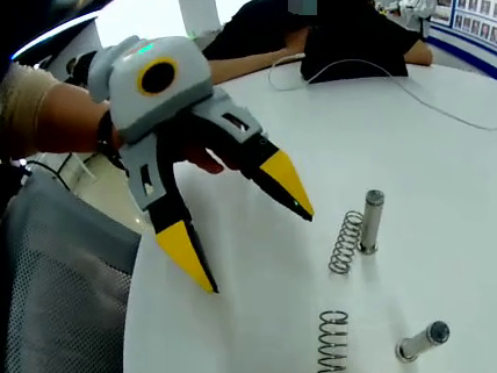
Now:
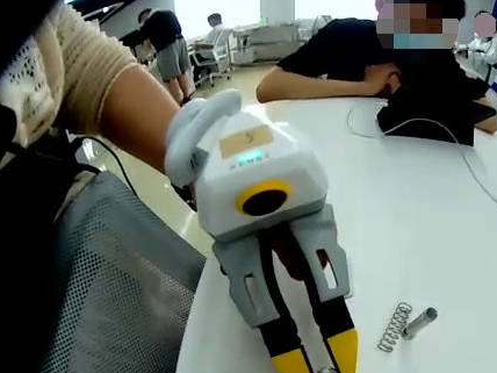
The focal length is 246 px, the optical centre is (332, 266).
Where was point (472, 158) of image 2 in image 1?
[410, 86]
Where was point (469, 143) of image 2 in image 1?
[403, 74]
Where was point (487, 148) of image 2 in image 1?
[423, 75]
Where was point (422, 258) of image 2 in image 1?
[366, 170]
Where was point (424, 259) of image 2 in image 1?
[369, 170]
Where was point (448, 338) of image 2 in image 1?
[421, 244]
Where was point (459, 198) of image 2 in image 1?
[399, 115]
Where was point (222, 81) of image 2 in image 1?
hidden
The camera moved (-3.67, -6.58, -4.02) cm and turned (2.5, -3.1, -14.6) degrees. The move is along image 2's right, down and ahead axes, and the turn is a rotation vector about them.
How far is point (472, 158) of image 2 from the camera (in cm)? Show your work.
Match in image 1: (410, 86)
Lens distortion: too large to triangulate
Depth by eye ≈ 41.7 cm
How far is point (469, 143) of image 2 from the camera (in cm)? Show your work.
Match in image 1: (403, 74)
Lens distortion: too large to triangulate
Depth by eye ≈ 44.5 cm
